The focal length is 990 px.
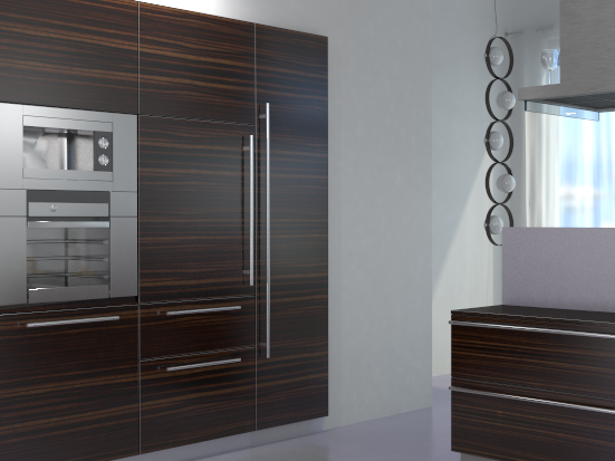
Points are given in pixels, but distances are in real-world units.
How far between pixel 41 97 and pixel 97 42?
1.42 ft

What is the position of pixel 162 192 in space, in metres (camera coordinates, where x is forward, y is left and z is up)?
(5.41, 0.78, 0.20)

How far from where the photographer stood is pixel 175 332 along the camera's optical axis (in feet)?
18.0

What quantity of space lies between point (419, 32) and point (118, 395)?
3.34m

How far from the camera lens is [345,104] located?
6.45 meters

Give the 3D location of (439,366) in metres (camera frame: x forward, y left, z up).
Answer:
(8.48, -1.14, -1.18)

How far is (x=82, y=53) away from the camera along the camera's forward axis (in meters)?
5.07

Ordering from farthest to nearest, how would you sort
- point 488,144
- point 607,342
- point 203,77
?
point 488,144 → point 203,77 → point 607,342

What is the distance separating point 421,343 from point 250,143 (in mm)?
2116

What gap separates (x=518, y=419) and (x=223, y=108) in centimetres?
237

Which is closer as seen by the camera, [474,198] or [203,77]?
[203,77]

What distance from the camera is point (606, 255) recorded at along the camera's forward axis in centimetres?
514

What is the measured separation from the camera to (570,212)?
865 centimetres

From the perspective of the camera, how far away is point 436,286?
27.8 feet

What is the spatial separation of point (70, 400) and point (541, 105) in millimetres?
3080

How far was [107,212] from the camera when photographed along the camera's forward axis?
5.18 metres

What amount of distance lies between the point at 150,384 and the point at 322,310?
1309 mm

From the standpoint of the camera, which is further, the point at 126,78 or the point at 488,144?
the point at 488,144

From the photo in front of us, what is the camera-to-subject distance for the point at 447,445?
584 cm

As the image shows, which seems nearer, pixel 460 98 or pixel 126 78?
pixel 126 78

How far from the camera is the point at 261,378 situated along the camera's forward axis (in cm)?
590

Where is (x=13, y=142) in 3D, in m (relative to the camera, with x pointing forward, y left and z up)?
(4.83, 1.39, 0.42)

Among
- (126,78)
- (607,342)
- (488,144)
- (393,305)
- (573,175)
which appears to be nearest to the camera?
(607,342)
